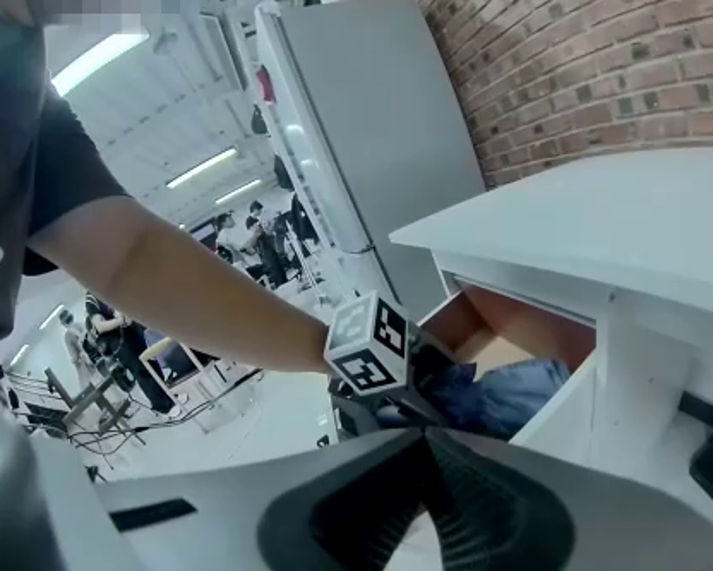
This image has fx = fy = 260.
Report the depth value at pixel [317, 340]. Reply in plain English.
0.3 metres or so.
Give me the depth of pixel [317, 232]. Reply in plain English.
Depth: 1.3 metres.
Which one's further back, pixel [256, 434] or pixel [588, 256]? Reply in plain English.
That would be pixel [256, 434].
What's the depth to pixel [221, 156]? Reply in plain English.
It's roughly 3.9 metres from the lens.
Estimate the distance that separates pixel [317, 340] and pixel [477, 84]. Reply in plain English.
I'd say 1.0 metres.
